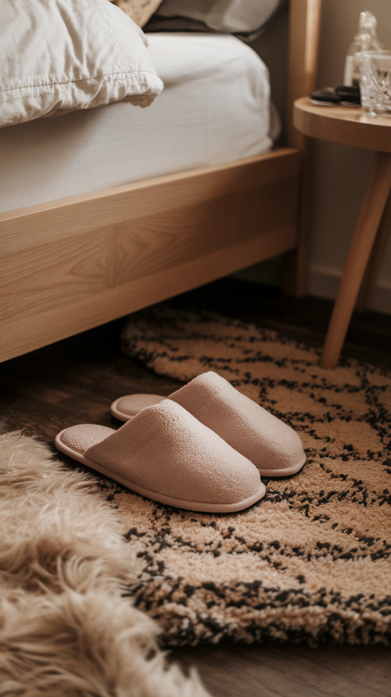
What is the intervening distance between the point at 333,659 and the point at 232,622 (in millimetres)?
99

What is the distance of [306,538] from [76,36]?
0.72m

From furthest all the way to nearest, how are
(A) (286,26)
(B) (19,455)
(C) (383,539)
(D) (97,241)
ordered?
(A) (286,26) → (D) (97,241) → (B) (19,455) → (C) (383,539)

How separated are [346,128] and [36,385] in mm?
653

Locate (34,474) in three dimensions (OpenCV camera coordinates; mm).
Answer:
(-204, 159, 749)

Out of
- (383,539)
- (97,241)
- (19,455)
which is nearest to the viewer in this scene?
(383,539)

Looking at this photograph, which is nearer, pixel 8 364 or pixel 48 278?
pixel 48 278

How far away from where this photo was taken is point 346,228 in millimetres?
1416

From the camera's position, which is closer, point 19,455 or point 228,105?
point 19,455

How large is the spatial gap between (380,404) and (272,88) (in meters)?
0.90

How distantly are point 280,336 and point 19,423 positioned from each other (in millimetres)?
565

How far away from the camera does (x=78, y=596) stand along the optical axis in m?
0.55

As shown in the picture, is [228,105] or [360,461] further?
[228,105]

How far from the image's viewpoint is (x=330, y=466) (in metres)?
0.79

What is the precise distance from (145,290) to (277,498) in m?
0.48

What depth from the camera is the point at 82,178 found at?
94 centimetres

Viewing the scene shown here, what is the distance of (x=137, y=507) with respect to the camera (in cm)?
71

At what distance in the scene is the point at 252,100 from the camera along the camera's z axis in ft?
4.08

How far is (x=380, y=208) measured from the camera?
99 centimetres

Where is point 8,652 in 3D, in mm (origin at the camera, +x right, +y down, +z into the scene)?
(-164, 266, 517)

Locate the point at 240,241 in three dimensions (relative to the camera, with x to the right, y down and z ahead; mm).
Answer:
(94, -225, 1240)

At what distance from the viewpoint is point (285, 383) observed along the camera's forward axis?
3.38 feet

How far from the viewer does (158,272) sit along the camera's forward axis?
1069 mm
